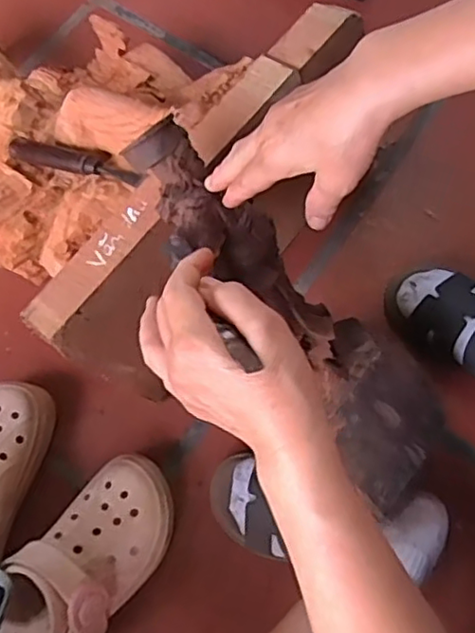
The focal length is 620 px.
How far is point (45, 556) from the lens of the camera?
0.619m

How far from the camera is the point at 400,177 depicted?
2.377 feet

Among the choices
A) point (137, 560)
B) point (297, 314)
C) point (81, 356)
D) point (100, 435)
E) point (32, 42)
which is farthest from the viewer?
point (32, 42)

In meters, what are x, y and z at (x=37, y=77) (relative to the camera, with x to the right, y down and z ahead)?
(-0.238, -0.293, 0.763)

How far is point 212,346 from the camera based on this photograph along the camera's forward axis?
347 millimetres

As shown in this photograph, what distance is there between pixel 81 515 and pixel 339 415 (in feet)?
0.989

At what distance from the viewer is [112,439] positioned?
28.90 inches

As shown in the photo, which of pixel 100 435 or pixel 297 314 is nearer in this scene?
pixel 297 314

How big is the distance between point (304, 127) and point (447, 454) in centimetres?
41.2

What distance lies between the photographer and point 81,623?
61.1 centimetres

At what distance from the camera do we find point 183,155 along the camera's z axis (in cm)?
47.0

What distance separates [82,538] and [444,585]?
351 millimetres

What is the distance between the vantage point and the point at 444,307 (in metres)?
0.622

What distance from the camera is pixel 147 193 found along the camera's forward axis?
0.545 metres

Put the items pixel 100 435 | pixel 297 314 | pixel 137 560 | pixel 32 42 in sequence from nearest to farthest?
pixel 297 314
pixel 137 560
pixel 100 435
pixel 32 42

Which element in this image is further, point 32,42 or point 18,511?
point 32,42

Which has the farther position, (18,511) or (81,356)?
(18,511)

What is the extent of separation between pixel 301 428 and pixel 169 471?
0.400 m

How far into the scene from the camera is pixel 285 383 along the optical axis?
0.341 meters

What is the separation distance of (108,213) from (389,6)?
1.748 feet

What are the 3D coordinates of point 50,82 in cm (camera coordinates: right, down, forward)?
(-22.1, -28.4, 75.7)

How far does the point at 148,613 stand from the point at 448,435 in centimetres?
34.6

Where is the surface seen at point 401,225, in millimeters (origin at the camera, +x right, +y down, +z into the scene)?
(203, -114, 731)
